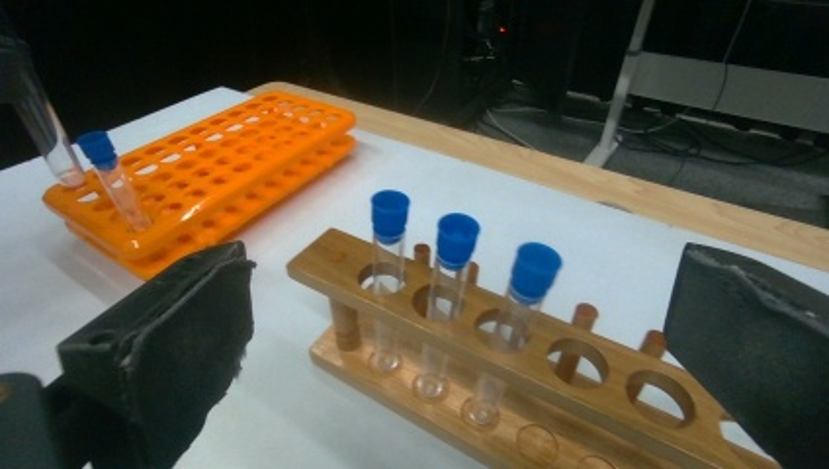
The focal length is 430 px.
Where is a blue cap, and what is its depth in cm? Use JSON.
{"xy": [458, 229], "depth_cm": 16.8}
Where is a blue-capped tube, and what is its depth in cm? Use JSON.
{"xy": [536, 266], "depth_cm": 14.7}
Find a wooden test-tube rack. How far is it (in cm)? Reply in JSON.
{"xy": [622, 434], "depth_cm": 14.8}
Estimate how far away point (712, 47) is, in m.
1.538
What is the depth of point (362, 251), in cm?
21.3
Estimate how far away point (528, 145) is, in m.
1.763
